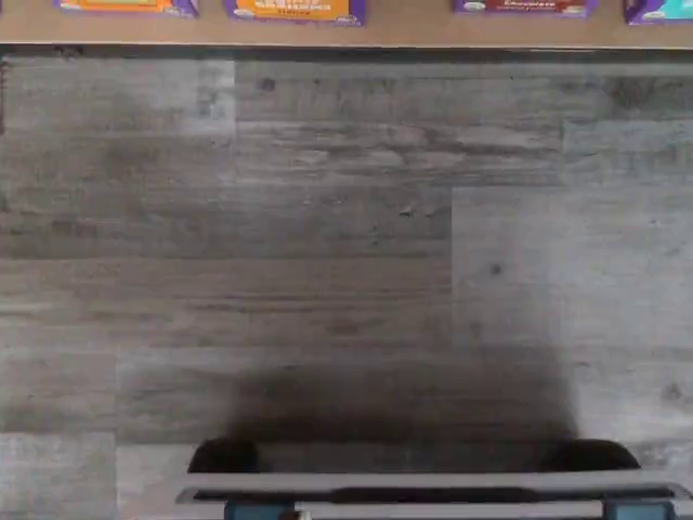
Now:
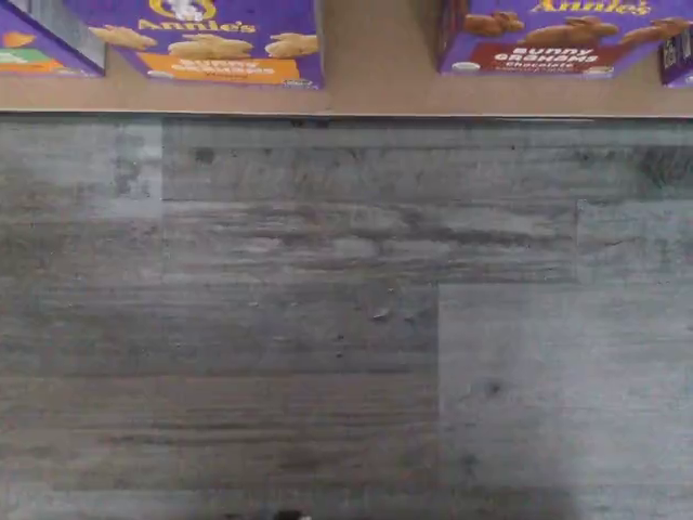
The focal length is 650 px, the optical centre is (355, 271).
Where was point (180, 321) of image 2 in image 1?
[249, 215]
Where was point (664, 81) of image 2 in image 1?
[626, 19]
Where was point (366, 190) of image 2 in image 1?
[395, 112]
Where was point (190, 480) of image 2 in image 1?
[257, 340]
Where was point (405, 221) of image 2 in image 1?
[426, 137]
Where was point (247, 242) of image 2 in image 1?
[301, 153]
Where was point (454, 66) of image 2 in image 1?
[465, 5]
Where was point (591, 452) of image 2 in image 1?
[572, 319]
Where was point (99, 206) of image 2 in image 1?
[186, 125]
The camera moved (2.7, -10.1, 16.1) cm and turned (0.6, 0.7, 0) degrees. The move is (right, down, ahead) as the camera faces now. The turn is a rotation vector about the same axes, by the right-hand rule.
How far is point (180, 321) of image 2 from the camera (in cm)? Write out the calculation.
Match in image 1: (249, 215)
Lens distortion: small
Corrected for the turn = (249, 215) rotated by (-0.6, -0.7, 0) degrees = (241, 222)
Disparity in y = 222 − 321 = -99 px
Pixels from centre = 222 − 271 = -49 px
Depth = (focal length × move down − pixels from centre × move ahead) / disparity = (650 × (-10.1) − (-49) × 16.1) / (-99) = (-6565 − (-788.9)) / (-99) = -5776.1 / (-99) = 58.3 cm
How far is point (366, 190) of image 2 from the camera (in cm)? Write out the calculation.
Match in image 1: (395, 112)
Lens distortion: small
Corrected for the turn = (395, 112) rotated by (-0.6, -0.7, 0) degrees = (387, 119)
Disparity in y = 119 − 190 = -71 px
Pixels from centre = 119 − 271 = -152 px
Depth = (focal length × move down − pixels from centre × move ahead) / disparity = (650 × (-10.1) − (-152) × 16.1) / (-71) = (-6565 − (-2447.2)) / (-71) = -4117.8 / (-71) = 58.0 cm
